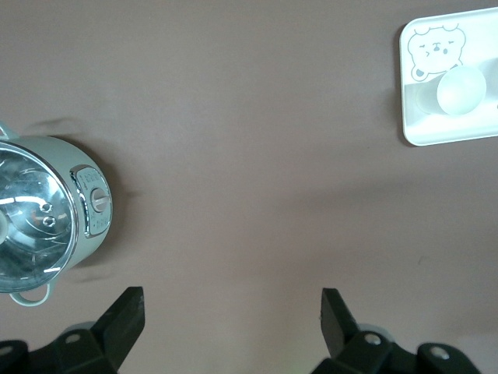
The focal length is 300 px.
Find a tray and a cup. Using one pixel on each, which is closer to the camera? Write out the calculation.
Tray: at (435, 132), depth ≈ 55.9 cm
Cup: at (460, 88), depth ≈ 47.1 cm
Depths: 47.1 < 55.9
Closer: cup
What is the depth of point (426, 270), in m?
0.614
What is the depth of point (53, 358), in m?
0.098
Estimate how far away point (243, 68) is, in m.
0.545
